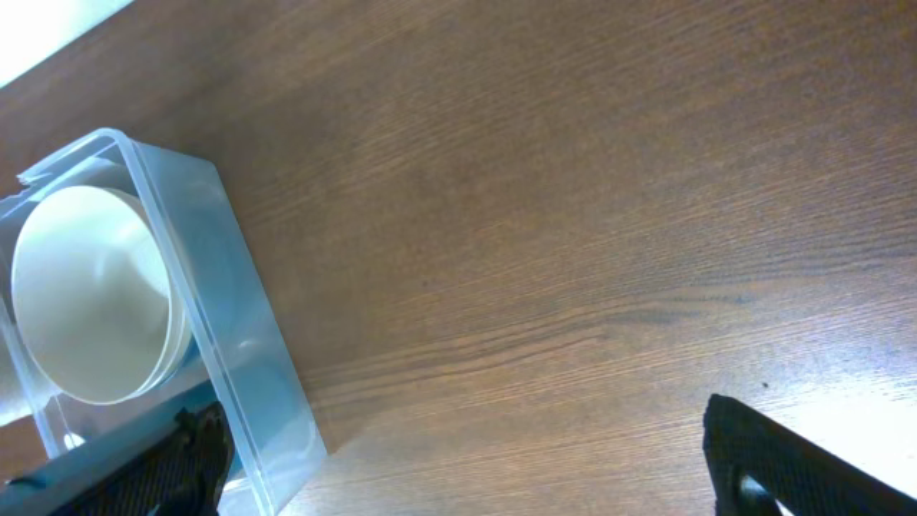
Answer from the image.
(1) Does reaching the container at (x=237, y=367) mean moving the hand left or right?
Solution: left
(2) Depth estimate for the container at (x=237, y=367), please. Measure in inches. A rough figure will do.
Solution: 13
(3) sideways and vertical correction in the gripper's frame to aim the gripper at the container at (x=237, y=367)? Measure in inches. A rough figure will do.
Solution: left 6; down 6
